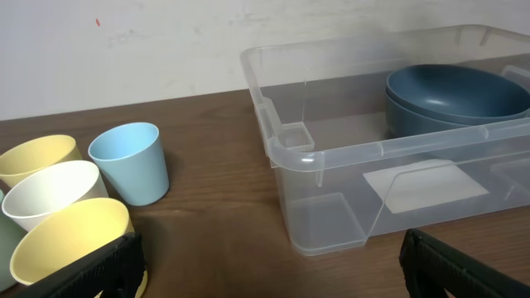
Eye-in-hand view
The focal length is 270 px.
How far left or right should I steer the arm to line up with the blue bowl at 457,94? Right 293 millimeters.
For the pale yellow cup at 48,150, what's the left/right correction for the gripper? Left 263 millimeters.
Which way should I jog the tool to line it up with the white cup at 67,183, left or right? Left.
Give the lateral move that would center the gripper on the container at 368,185. Right 80 millimeters.
